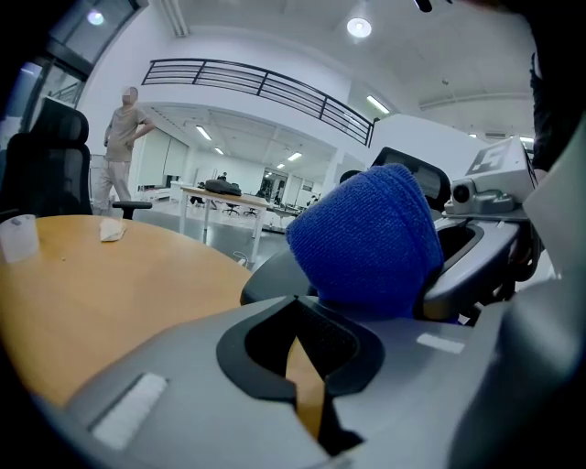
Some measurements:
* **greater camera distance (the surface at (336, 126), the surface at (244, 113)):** the surface at (336, 126)
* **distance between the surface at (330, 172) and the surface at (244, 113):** 2.3 meters
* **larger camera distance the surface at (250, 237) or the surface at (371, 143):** the surface at (371, 143)
